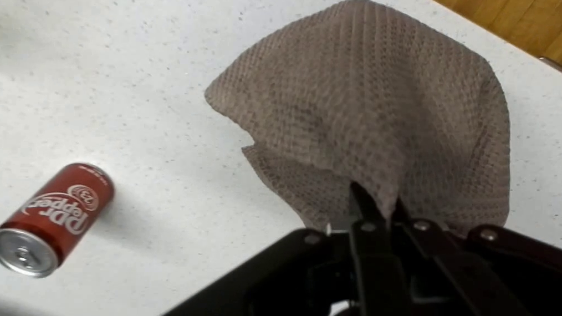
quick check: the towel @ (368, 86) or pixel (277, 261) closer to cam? Pixel (277, 261)
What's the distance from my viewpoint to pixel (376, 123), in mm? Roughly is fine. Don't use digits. One hundred forty-five millimetres
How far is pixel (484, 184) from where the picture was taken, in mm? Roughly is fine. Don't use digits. One hundred seventy-two millimetres
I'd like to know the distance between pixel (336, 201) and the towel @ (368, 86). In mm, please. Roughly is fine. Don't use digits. Forty-eight millimetres
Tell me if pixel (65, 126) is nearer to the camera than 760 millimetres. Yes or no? Yes
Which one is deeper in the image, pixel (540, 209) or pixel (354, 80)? Pixel (540, 209)
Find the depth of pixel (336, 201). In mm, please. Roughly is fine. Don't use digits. One hundred sixty-seven millimetres
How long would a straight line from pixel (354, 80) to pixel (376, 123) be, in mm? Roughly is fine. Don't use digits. Twenty-three millimetres
